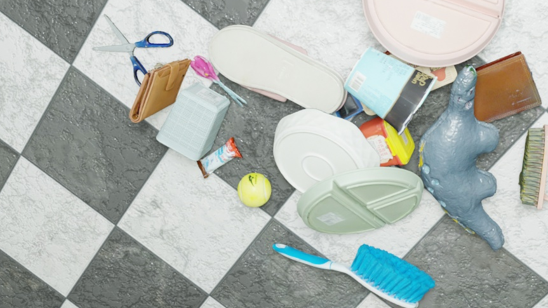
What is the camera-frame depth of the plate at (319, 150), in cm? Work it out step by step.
Edge pixels: (274, 161), (361, 132)
Real size parallel to the image plane ≈ 16.4 cm
Size in pixels = √((361 - 274)² + (161 - 132)²) = 92 px
Focal length ≈ 580 px
Depth = focal length × real size / size in pixels = 580 × 16.4 / 92 = 103.4 cm
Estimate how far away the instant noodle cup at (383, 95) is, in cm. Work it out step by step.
Edge pixels: (355, 63), (419, 108)
Real size parallel to the image plane ≈ 12.3 cm
Size in pixels = √((419 - 355)² + (108 - 63)²) = 78 px
Depth = focal length × real size / size in pixels = 580 × 12.3 / 78 = 91.5 cm
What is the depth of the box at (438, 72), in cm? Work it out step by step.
Edge pixels: (362, 105), (455, 67)
Real size parallel to the image plane ≈ 17.4 cm
Size in pixels = √((455 - 362)² + (105 - 67)²) = 100 px
Depth = focal length × real size / size in pixels = 580 × 17.4 / 100 = 100.9 cm
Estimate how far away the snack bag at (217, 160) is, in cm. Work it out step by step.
Edge pixels: (199, 168), (236, 147)
Real size parallel to the image plane ≈ 8.4 cm
Size in pixels = √((236 - 199)² + (168 - 147)²) = 43 px
Depth = focal length × real size / size in pixels = 580 × 8.4 / 43 = 113.3 cm
